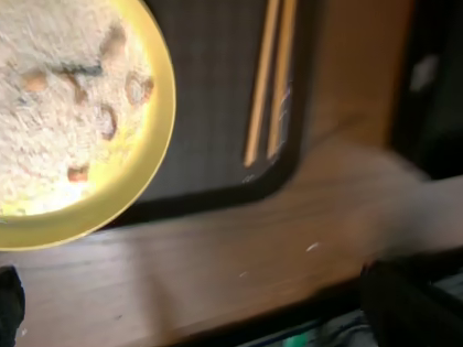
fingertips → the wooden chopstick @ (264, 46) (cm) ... 20.4
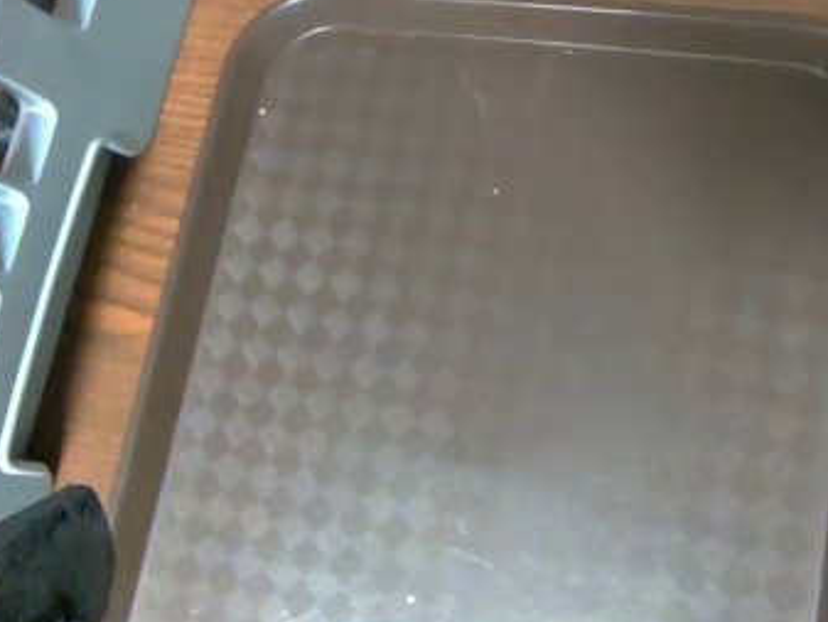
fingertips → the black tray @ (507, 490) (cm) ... 23.4
